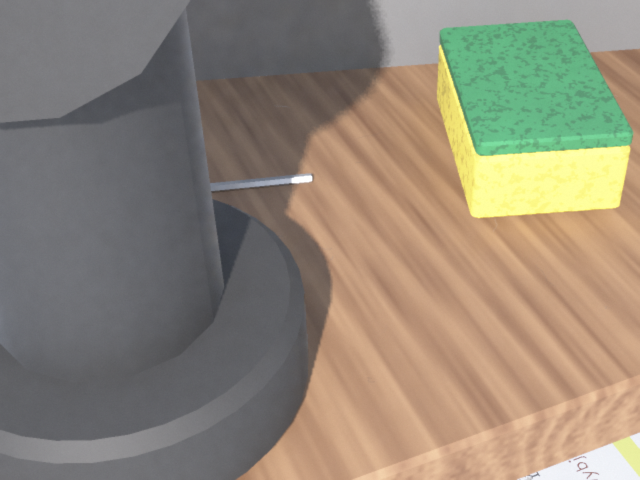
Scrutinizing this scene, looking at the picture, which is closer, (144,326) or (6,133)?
(6,133)

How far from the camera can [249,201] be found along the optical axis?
0.384m

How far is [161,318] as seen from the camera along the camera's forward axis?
26.3 cm

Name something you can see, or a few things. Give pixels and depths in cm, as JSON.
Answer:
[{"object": "sponge", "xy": [530, 119], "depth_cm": 35.7}]

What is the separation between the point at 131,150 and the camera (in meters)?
0.229

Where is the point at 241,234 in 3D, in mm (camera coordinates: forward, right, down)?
(313, -25, -2)

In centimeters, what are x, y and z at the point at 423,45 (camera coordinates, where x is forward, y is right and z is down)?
(45.1, 4.7, -8.8)

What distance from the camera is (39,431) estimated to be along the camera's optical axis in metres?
0.256

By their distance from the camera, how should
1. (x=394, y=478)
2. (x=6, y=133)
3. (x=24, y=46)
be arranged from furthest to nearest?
1. (x=394, y=478)
2. (x=6, y=133)
3. (x=24, y=46)

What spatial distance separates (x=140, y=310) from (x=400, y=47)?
0.236 m

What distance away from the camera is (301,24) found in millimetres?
440

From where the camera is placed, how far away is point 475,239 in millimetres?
361

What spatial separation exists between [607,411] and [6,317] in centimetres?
18.2

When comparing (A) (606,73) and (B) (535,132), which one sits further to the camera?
(A) (606,73)

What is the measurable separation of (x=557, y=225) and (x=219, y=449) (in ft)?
0.535

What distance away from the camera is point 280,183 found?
1.275ft

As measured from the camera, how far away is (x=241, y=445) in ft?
0.895

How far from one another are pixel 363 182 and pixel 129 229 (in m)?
0.163
